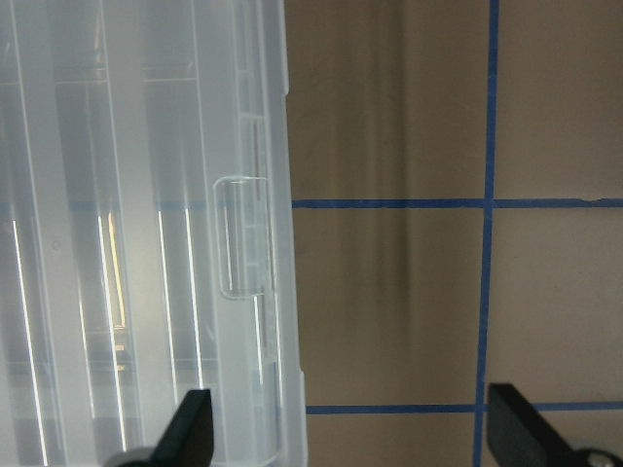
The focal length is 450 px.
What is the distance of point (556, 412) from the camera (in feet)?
1.740

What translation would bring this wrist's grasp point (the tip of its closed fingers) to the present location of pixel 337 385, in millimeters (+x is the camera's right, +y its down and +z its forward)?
(16, 119, 364)

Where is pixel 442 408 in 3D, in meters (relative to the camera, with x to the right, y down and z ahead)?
(0.150, 0.204, 0.529)

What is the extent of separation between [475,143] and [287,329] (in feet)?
0.977

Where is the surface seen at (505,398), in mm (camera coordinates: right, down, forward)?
(56, 48, 132)

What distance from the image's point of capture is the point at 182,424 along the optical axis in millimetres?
122

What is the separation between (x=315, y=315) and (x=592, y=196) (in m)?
0.334

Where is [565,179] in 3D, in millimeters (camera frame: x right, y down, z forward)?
(276, -59, 496)

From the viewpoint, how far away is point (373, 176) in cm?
49.4

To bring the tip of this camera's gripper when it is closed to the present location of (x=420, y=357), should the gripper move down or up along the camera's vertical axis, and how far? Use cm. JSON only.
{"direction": "down", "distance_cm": 8.5}

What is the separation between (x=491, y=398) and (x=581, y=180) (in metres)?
0.441

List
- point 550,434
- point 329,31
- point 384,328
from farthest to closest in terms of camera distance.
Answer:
1. point 384,328
2. point 329,31
3. point 550,434

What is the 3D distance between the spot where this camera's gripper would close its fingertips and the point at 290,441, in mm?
212

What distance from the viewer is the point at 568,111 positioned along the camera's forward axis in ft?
1.597

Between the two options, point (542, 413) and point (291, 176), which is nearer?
point (291, 176)

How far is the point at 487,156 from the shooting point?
49.2cm

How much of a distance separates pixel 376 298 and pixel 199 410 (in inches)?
15.53

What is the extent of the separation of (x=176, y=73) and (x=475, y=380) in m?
0.462

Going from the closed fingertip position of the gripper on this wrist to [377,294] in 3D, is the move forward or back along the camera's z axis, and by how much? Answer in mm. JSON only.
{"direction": "forward", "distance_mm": 350}

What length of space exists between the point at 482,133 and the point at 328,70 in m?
0.179

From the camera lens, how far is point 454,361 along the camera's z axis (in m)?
0.521

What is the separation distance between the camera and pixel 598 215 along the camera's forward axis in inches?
19.73

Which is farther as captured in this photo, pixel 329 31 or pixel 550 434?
pixel 329 31

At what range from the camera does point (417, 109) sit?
485mm

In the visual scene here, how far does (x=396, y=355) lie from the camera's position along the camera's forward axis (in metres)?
0.519

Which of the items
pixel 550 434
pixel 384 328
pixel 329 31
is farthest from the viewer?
pixel 384 328
